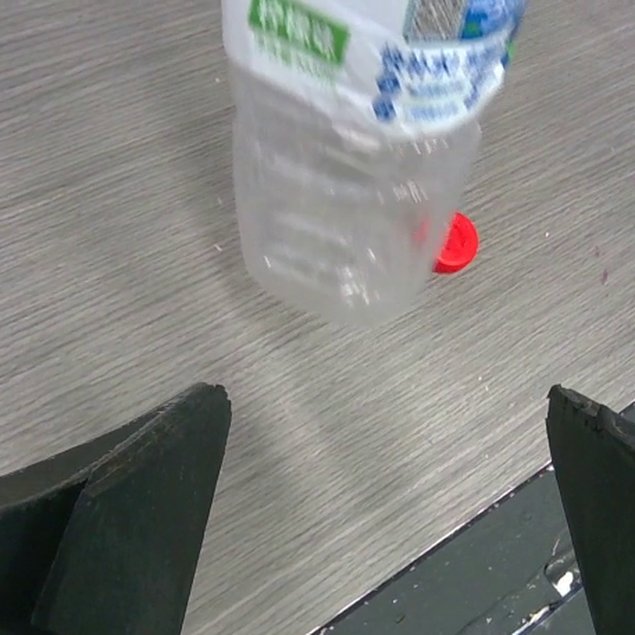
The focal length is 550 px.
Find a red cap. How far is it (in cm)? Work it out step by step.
Pixel: (462, 243)
Edges: (451, 271), (469, 221)
Size in pixels = sqrt((469 - 451)**2 + (271 - 221)**2) = 53 px
Real size ~ 2.8 cm
Depth = focal length * real size / size in pixels = 550 * 2.8 / 53 = 29.1 cm
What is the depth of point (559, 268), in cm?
30.5
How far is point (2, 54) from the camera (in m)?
0.238
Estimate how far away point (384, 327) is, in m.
0.270
